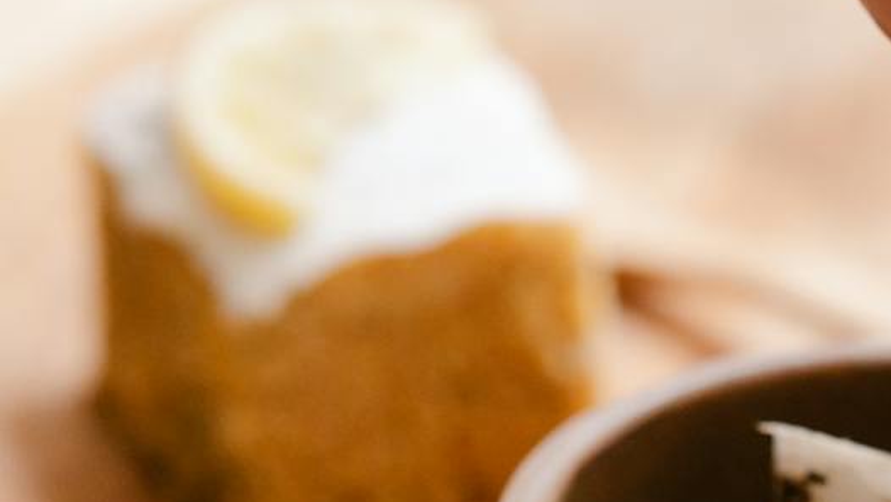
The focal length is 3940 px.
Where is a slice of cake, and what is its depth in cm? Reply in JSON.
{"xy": [336, 267], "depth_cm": 60.5}
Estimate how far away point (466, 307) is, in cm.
61.9
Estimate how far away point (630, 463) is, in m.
0.46
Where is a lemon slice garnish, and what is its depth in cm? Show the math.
Location: (305, 87)
Edge pixels: (183, 163), (456, 0)
Apparent span = √((456 - 183)² + (163 - 0)²) = 318 px
Physical span ≈ 4.9 cm
Depth = focal length × physical span / apparent span = 3940 × 4.9 / 318 = 60.7 cm
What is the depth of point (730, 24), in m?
0.70
